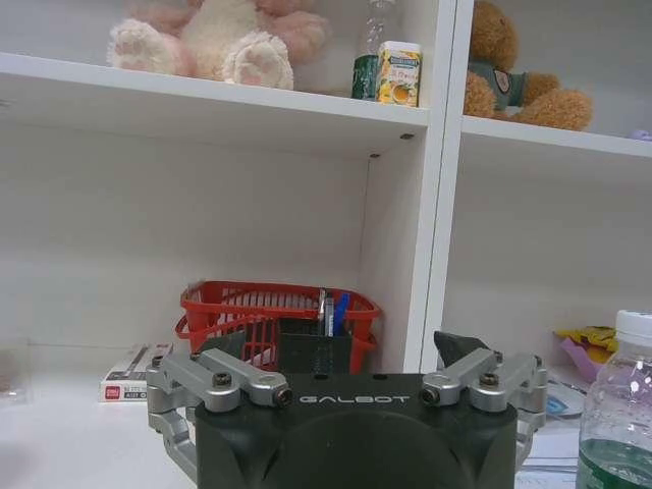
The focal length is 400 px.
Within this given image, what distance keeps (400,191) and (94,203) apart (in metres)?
0.449

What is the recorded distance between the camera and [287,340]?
379 millimetres

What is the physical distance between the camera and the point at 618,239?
0.721 meters

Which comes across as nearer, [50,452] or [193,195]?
[50,452]

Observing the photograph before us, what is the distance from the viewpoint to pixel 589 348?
0.642m

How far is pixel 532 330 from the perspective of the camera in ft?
2.331

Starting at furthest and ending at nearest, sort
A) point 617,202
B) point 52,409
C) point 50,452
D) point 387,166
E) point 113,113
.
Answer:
point 617,202, point 387,166, point 113,113, point 52,409, point 50,452

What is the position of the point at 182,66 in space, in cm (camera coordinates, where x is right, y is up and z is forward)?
(-15.3, 19.8, 43.4)

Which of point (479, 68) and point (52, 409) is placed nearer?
point (52, 409)

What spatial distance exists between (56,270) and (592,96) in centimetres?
93.2

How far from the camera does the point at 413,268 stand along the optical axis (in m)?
0.426

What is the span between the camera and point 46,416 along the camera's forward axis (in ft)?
1.303

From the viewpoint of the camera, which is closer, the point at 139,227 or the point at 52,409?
the point at 52,409

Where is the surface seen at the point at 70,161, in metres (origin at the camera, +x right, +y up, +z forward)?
(-0.371, 0.127, 0.583)

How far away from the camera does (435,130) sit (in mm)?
415

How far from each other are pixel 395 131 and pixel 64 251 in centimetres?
50.8

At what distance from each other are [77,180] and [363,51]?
0.448 metres

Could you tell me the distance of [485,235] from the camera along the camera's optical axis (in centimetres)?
68.5

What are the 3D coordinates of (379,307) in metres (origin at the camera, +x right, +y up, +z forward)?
(0.075, -0.079, 0.529)

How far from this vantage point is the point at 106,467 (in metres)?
0.327

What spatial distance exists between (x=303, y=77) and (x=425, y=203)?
32.5 cm

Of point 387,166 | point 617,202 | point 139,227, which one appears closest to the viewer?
point 387,166

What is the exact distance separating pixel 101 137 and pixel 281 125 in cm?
30.9
